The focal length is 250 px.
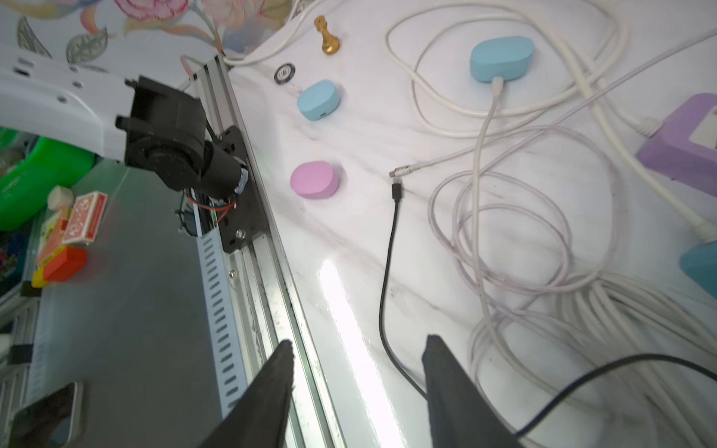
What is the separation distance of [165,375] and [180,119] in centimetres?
29.6

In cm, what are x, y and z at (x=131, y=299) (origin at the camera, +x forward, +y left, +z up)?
(38.6, 33.7, -12.2)

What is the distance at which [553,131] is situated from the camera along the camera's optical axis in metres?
0.244

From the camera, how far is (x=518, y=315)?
208mm

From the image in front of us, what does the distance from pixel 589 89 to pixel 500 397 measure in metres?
0.270

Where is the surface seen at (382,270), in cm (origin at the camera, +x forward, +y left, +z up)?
(26.2, -3.4, -5.4)

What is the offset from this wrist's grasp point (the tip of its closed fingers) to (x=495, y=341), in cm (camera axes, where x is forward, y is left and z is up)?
(11.2, -12.0, -4.7)

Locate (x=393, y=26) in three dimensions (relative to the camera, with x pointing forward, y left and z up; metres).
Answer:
(0.367, -0.063, 0.258)

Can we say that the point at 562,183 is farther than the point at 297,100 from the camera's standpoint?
No

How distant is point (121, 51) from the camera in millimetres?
468

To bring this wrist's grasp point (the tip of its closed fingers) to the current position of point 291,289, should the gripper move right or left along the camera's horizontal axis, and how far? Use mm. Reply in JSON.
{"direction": "left", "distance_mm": 69}

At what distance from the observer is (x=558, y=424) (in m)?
0.181

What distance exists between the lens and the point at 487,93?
284 mm

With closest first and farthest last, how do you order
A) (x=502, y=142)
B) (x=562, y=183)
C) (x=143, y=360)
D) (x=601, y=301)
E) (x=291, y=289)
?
(x=601, y=301)
(x=562, y=183)
(x=502, y=142)
(x=291, y=289)
(x=143, y=360)

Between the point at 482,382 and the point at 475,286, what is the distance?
0.071 m

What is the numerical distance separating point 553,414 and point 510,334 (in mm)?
53

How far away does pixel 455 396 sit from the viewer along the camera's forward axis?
0.227 ft

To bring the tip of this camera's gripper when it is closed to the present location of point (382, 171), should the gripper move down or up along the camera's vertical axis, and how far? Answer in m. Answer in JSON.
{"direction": "up", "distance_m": 0.099}

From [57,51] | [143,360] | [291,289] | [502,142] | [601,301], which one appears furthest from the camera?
[57,51]

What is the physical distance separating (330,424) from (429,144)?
28.6cm

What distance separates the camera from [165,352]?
0.331 metres

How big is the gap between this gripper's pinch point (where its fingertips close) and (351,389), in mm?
176

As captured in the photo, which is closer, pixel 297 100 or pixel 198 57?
pixel 297 100

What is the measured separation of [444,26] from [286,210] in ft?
1.024

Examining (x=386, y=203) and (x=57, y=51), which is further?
(x=57, y=51)

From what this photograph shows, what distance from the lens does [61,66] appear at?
0.714ft

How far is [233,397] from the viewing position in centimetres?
27.8
